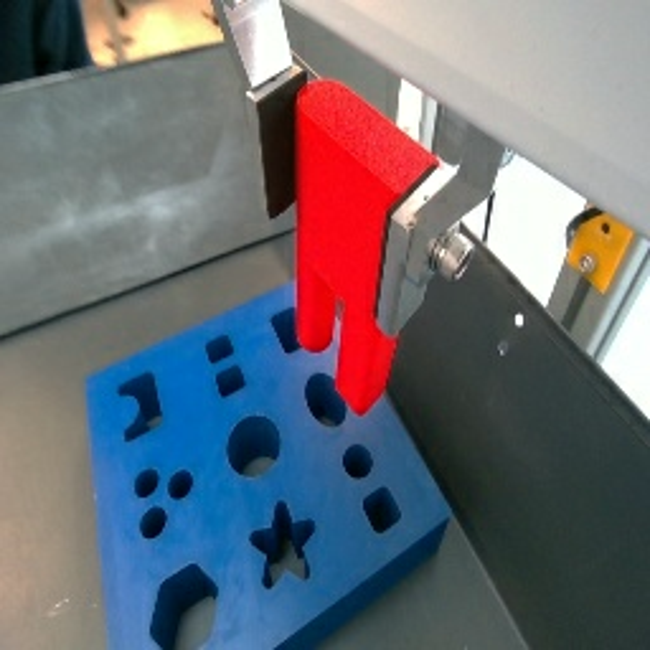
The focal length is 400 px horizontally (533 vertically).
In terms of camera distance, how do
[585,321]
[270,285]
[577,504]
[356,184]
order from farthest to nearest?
[270,285]
[585,321]
[577,504]
[356,184]

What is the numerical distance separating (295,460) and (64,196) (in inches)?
15.14

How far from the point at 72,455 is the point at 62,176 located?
26.0cm

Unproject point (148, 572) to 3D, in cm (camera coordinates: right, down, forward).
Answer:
(-11.4, 12.5, 26.5)

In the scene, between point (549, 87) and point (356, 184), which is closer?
point (549, 87)

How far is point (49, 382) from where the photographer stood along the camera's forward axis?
1.372 ft

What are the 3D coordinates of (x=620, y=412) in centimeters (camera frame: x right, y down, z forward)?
(16.8, 3.6, 21.7)

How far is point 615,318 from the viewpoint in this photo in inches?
11.18

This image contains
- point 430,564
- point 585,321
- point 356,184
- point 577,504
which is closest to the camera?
point 356,184

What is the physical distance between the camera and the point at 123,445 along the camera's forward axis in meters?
0.318

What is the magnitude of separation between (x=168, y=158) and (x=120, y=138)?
59mm

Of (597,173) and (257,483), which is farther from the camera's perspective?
(257,483)

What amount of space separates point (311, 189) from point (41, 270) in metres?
0.452

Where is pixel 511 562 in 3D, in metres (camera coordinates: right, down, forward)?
(0.142, 0.130, 0.286)

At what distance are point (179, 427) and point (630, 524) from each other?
0.308m

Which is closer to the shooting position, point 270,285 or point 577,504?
point 577,504

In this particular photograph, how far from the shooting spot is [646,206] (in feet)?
0.200

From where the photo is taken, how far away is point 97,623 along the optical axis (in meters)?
0.295

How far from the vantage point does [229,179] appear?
1.729 feet

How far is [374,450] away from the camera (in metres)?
0.310

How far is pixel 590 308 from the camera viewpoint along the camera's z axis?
0.279 m

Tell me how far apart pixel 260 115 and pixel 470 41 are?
0.077m

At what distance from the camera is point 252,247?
1.743 ft
